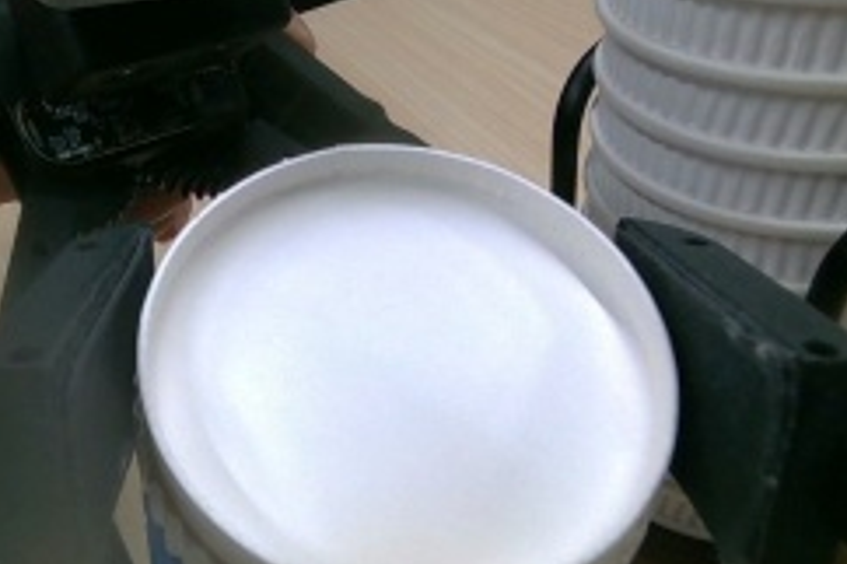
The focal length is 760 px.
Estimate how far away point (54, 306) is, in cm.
7.7
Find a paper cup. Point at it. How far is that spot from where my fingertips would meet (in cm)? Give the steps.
Where the fingertips would meet: at (373, 271), depth ≈ 11.2 cm
Paper cup: at (411, 369), depth ≈ 7.4 cm
Ahead = object depth - fingertip depth = 7.4 - 11.2 = -3.8 cm
Right of the fingertips ≈ 0.1 cm
Down from the fingertips ≈ 0.7 cm
Straight-line distance = √(ahead² + right² + down²) = √((-3.8)² + 0.1² + 0.7²) = 3.9 cm
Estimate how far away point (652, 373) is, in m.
0.075
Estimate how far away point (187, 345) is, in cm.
7.5
